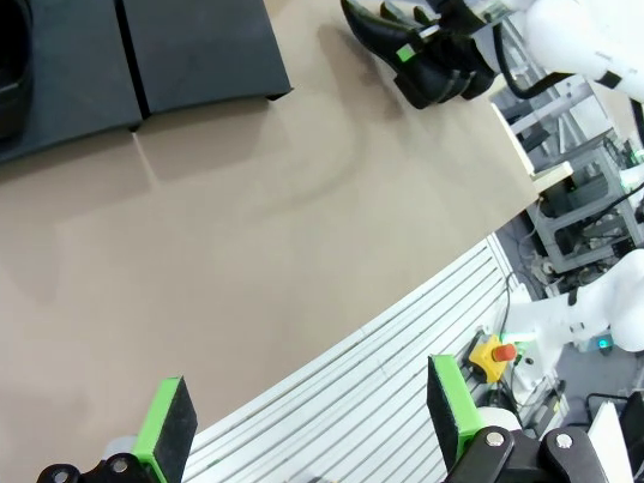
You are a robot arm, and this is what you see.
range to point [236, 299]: 51.6 cm
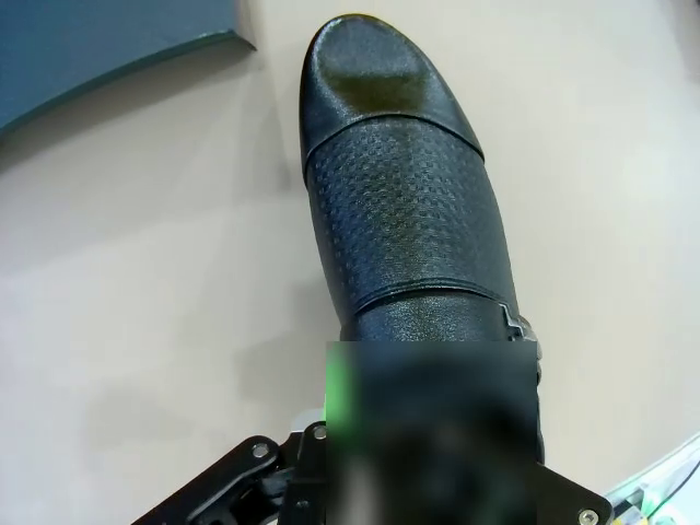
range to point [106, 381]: 20.5 cm
